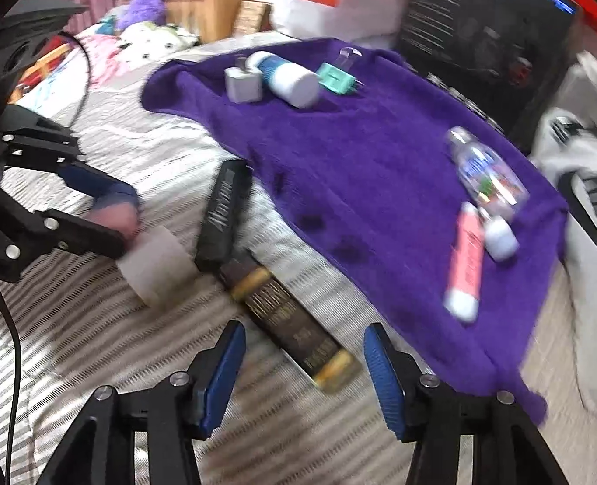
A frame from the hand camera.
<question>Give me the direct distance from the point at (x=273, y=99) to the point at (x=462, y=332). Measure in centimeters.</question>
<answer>23.2cm.</answer>
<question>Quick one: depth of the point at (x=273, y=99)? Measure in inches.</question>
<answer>8.8in.</answer>
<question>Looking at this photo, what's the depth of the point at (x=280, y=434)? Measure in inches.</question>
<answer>3.8in.</answer>
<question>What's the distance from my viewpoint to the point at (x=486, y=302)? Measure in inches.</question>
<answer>5.2in.</answer>
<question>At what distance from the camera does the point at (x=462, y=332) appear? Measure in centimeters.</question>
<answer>8.9cm.</answer>
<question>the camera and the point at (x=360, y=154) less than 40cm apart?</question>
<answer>Yep.</answer>
